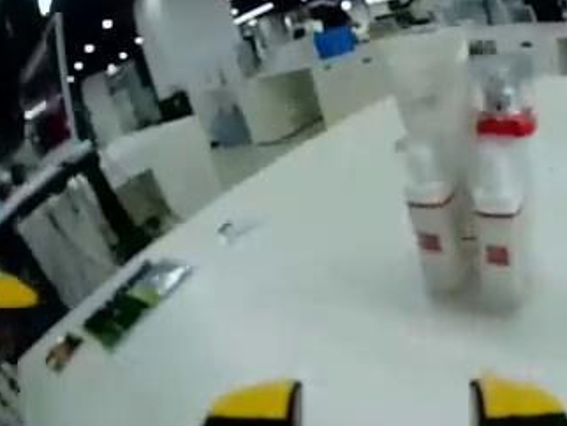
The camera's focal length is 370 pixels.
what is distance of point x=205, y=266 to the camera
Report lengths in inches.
Its depth is about 17.3 inches.

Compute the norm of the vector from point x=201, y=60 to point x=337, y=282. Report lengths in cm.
462.5 centimetres

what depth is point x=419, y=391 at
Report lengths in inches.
The depth is 7.6 inches.

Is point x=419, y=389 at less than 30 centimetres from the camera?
Yep.

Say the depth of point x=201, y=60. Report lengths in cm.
Point x=201, y=60 sits about 434.6 centimetres away.

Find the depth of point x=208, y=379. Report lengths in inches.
I'd say 10.8 inches.

